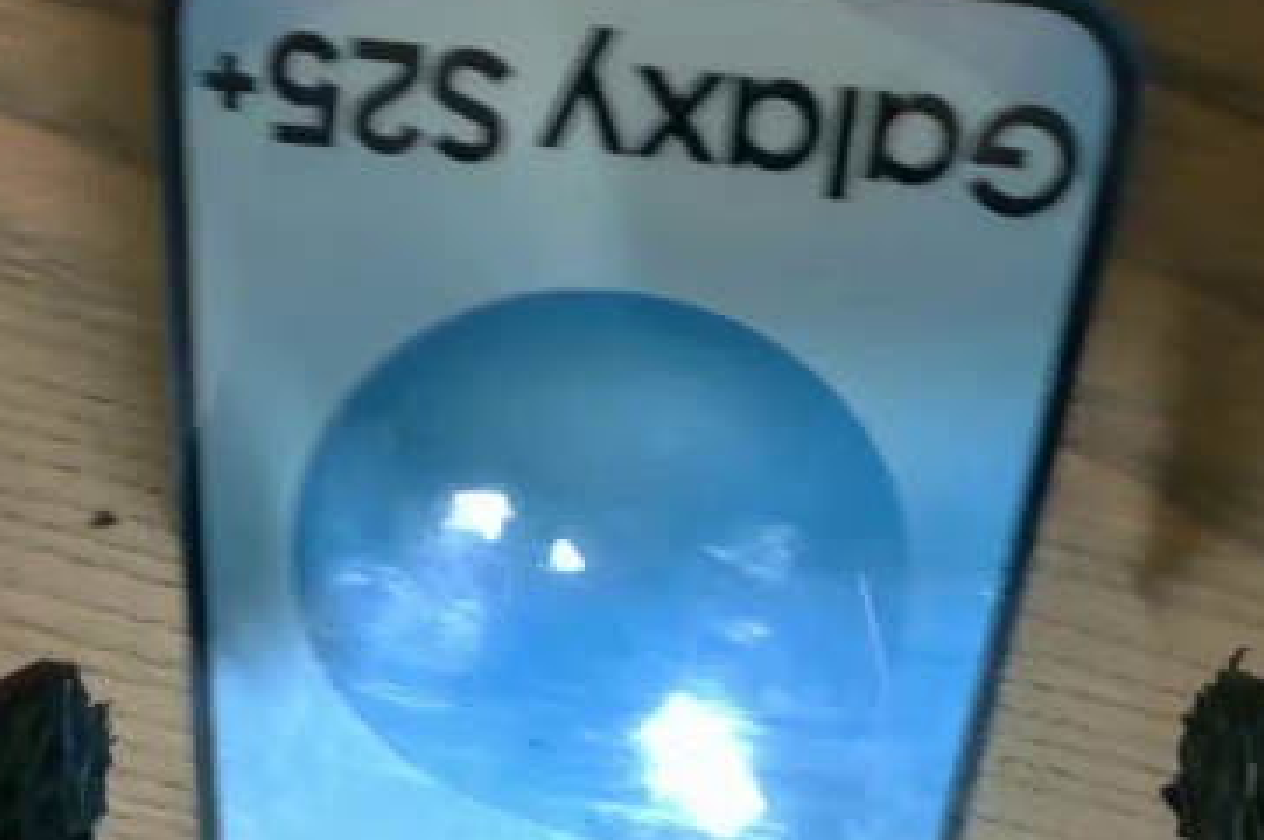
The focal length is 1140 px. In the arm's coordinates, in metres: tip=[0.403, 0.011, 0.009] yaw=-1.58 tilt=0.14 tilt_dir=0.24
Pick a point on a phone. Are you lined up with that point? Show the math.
Phone: pixel (646, 201)
Where the gripper would land: (642, 661)
Offset right in the image ≈ 0.001 m
Offset up in the image ≈ 0.043 m
Image right, in the arm's axes = (cos(yaw), sin(yaw)) = (cos(-1.58), sin(-1.58)) = (-0.009, -1.000)
Image up, in the arm's axes = (-sin(yaw), cos(yaw)) = (1.000, -0.009)
Move = offset right × image right + offset up × image up = 0.001 × (-0.009, -1.000) + 0.043 × (1.000, -0.009) = (0.043, -0.001) m
Goal = tip + move = (0.403, 0.011) + (0.043, -0.001) = (0.446, 0.010) m
Length of the move = √(0.043² + (-0.001)²) = 0.043 m
Lined up (within 0.02 m)? 0.043 ≥ 0.02, so no
